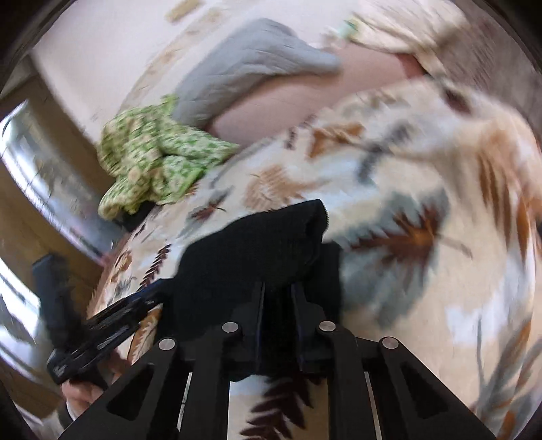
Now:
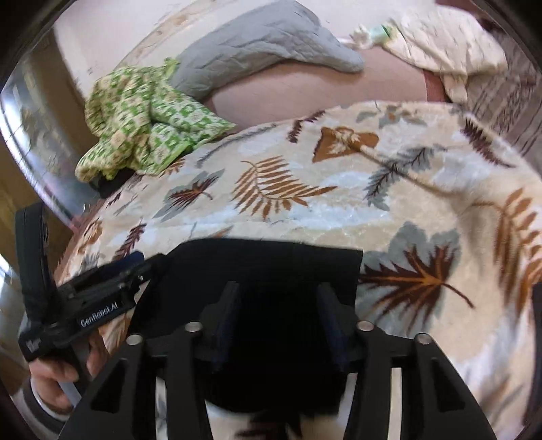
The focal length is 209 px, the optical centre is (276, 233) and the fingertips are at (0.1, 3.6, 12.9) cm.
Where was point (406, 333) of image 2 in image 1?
[404, 290]
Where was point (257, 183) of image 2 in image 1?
[262, 190]
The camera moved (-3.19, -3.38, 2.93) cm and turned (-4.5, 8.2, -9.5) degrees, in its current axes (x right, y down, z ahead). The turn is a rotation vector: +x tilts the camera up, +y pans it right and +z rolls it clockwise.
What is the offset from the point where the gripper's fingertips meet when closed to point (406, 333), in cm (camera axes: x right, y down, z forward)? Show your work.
Same point in image 1: (404, 290)
Lens distortion: too large to triangulate
Estimated depth ≈ 13.0 cm
Right of the camera ≈ 10.5 cm
Down from the camera ≈ 8.1 cm
From the fingertips = (right, down, depth) − fingertips = (10.5, 8.1, 13.0) − (0.1, 3.6, 12.9) = (10.4, 4.5, 0.1) cm
Would the fingertips close on that exact spot? no
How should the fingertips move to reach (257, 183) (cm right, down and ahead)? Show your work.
Same point in image 1: (262, 190)
Lens distortion: small
Corrected for the turn = (262, 190) rotated by (4.5, -8.2, 9.5) degrees = (240, 167)
Disparity in x = 240 − 257 = -17 px
Pixels from centre = 240 − 276 = -36 px
Depth = (focal length × move right − pixels from centre × move ahead) / disparity = (209 × (-3.19) − (-36) × 2.93) / (-17) = (-666.71 − (-105.48)) / (-17) = -561.23 / (-17) = 33.0 cm
Right of the camera = (x − centre x) × depth / focal length = (257 − 276) × 33.0 / 209 = -3.0 cm
Down from the camera = (y − centre y) × depth / focal length = (183 − 233) × 33.0 / 209 = -7.9 cm
From the fingertips = (right, down, depth) − fingertips = (-3.0, -7.9, 33.0) − (0.1, 3.6, 12.9) = (-3.1, -11.5, 20.1) cm
Would the fingertips close on that exact spot? no
